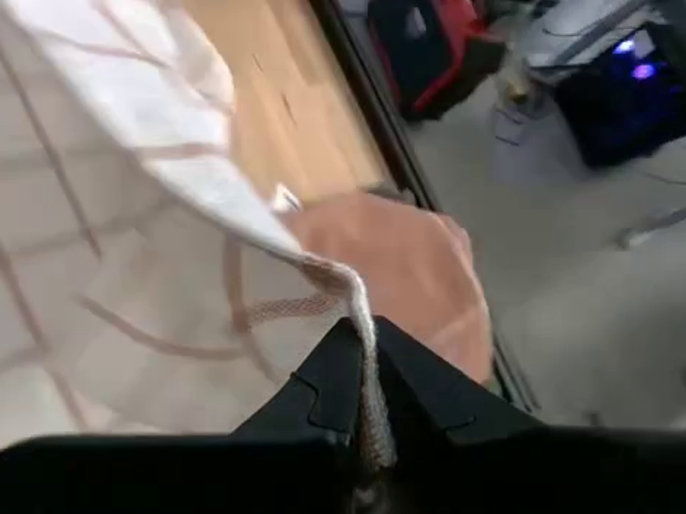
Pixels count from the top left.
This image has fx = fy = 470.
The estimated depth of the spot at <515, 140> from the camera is one thousand nine hundred twenty millimetres.
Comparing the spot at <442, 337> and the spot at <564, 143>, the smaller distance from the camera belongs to the spot at <442, 337>.
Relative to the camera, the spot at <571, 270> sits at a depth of one thousand eight hundred eleven millimetres.
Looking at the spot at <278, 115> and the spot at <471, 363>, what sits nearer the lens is the spot at <471, 363>.
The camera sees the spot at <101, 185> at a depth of three hundred thirty-one millimetres.
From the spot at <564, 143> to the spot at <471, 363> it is two thousand twenty-three millimetres.
